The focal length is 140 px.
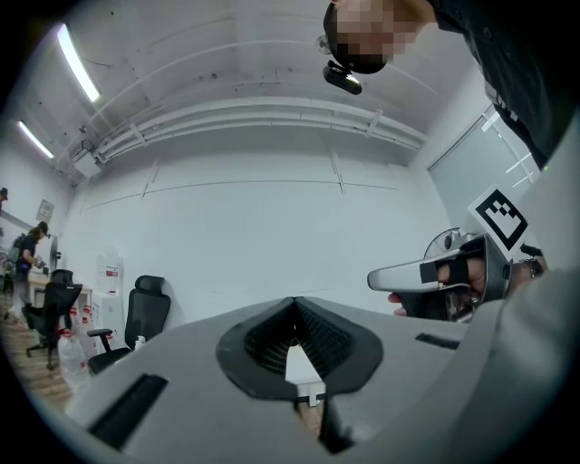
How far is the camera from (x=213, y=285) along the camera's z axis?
3.423ft

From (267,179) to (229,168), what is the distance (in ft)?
1.66

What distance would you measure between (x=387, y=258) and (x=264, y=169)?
166.5 centimetres

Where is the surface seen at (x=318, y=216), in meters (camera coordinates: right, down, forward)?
(0.272, -0.141, 1.326)

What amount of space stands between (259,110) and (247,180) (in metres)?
0.82

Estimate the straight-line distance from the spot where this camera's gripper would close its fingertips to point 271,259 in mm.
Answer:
1080

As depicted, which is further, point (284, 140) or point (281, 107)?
point (284, 140)

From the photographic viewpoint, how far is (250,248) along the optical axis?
3.851 ft

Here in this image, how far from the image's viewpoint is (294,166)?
152.2 centimetres

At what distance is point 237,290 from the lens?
105.0 cm

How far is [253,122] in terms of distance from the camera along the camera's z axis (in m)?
1.26

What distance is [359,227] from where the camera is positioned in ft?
4.33

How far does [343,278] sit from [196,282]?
1313 millimetres

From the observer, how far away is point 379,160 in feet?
5.63

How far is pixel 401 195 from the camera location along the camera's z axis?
60.50 inches

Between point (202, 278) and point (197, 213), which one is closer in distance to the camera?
point (202, 278)

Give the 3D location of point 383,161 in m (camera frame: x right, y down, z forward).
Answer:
(1.418, -1.051, 1.726)

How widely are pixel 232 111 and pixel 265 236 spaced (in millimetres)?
1439

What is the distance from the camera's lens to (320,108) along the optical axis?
1.17 meters

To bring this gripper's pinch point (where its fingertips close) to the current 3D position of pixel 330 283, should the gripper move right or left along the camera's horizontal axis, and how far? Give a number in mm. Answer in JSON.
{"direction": "right", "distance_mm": 336}

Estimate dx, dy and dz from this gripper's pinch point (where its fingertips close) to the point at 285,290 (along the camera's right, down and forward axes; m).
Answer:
(-0.049, 0.447, 0.972)

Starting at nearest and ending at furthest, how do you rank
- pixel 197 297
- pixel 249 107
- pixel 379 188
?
pixel 197 297, pixel 249 107, pixel 379 188

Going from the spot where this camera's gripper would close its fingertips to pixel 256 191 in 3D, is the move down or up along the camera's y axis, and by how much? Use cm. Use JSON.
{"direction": "up", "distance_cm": 45.7}

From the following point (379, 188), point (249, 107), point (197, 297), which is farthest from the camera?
point (379, 188)

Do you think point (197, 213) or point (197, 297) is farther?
point (197, 213)

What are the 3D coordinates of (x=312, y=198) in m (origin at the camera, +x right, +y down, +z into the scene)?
(0.222, -0.338, 1.393)

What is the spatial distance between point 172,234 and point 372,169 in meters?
2.55
